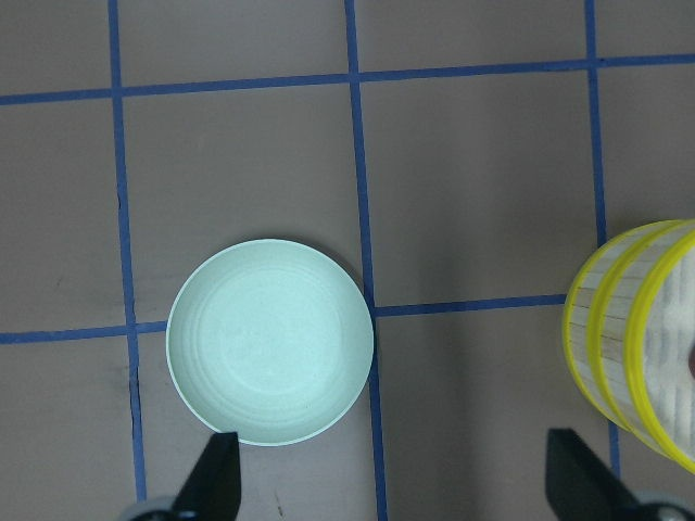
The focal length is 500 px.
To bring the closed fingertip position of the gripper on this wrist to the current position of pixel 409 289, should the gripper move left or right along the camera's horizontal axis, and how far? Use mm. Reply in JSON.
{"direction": "right", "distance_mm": 47}

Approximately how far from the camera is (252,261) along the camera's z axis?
0.51 m

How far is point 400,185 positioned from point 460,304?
0.14m

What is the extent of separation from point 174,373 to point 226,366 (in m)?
0.05

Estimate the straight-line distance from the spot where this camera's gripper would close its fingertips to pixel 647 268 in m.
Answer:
0.34

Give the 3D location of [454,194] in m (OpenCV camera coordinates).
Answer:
(0.105, -0.067, 0.517)

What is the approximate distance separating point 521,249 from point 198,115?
1.179ft

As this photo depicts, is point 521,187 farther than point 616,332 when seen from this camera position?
Yes

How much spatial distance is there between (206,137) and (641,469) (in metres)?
0.56

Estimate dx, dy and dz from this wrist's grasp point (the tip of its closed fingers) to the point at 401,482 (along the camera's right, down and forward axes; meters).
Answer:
(0.038, 0.170, 0.353)

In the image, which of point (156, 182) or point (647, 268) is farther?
point (156, 182)

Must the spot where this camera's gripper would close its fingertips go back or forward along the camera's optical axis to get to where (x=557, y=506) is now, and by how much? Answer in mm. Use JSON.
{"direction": "back", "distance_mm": 20}

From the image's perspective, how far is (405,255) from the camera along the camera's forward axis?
1.692ft

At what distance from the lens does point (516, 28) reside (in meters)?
0.52

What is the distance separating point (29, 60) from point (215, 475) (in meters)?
0.55

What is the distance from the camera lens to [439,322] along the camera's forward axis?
515mm

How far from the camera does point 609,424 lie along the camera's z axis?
1.691 ft

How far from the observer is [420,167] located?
0.52 m

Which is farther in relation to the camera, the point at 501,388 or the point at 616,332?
the point at 501,388

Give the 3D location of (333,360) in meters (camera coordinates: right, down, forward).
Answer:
(-0.019, 0.103, 0.510)

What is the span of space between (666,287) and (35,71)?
63.8 centimetres

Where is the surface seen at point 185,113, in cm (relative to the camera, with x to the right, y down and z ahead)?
(-17.1, -15.0, 51.4)

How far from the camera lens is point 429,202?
1.695 feet

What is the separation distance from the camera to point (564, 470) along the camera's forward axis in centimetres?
13.5

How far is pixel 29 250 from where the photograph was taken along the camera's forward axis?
51.0 centimetres
